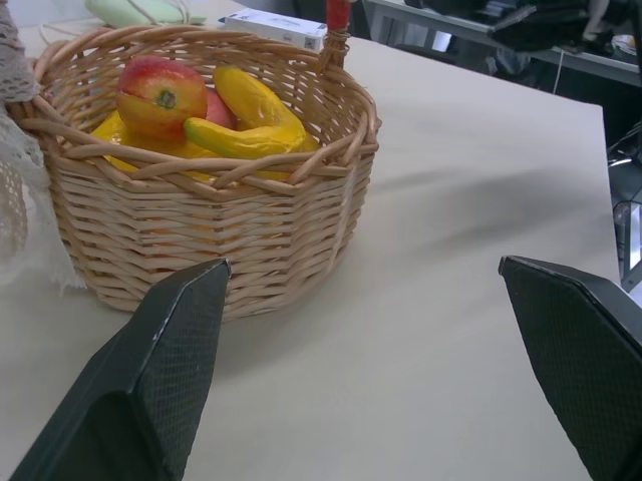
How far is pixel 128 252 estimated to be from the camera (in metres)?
0.18

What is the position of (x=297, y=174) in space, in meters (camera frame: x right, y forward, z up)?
(-0.010, 0.170, 0.029)

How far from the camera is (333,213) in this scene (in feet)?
0.69

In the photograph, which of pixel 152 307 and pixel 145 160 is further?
pixel 145 160

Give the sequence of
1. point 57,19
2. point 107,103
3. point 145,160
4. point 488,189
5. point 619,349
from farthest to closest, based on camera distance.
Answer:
point 57,19
point 488,189
point 107,103
point 145,160
point 619,349

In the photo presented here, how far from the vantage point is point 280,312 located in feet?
0.74

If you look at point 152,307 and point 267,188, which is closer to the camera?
point 152,307

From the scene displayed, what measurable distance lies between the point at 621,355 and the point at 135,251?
17.9 centimetres

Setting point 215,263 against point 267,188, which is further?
point 267,188

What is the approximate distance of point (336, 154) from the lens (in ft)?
0.63

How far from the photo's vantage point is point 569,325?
0.244 ft

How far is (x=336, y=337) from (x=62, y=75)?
0.700 ft

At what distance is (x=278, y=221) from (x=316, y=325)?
0.233 feet

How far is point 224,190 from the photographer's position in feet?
0.53

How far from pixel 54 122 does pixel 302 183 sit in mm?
103

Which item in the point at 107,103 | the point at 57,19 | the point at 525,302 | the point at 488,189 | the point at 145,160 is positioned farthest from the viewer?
the point at 57,19

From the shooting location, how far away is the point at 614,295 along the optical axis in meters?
0.07

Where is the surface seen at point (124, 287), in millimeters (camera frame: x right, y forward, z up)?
(-98, 196, -22)

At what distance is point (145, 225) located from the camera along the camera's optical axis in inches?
6.71

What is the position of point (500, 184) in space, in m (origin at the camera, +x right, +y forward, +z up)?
(0.177, 0.389, 0.057)

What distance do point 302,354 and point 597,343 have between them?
157 millimetres

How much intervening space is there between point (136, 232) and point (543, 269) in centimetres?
15.7

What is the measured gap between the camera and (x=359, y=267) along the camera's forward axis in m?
0.26
